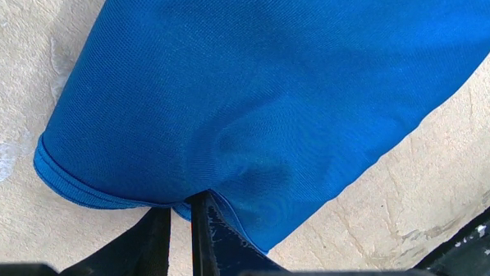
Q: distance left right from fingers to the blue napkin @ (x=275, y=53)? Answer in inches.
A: For the blue napkin @ (x=275, y=53): 1.2 inches to the right.
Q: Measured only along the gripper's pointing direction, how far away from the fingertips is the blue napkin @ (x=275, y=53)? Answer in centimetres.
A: 1.6 centimetres along the approach axis.
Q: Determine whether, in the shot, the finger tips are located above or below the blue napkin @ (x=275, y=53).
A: In the shot, the finger tips are below the blue napkin @ (x=275, y=53).
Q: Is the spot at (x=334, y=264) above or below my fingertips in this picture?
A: In the picture, the spot at (x=334, y=264) is below the fingertips.
